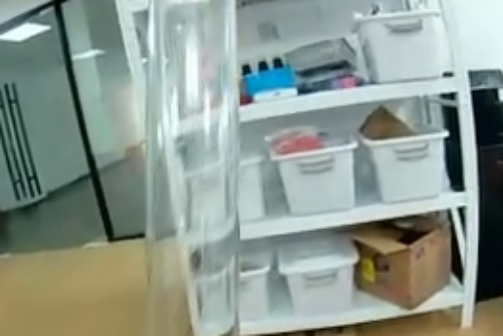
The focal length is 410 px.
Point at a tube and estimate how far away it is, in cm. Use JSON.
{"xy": [191, 89], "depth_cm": 9.2}
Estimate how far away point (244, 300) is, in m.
1.578
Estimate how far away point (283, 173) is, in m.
1.367
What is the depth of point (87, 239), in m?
3.634
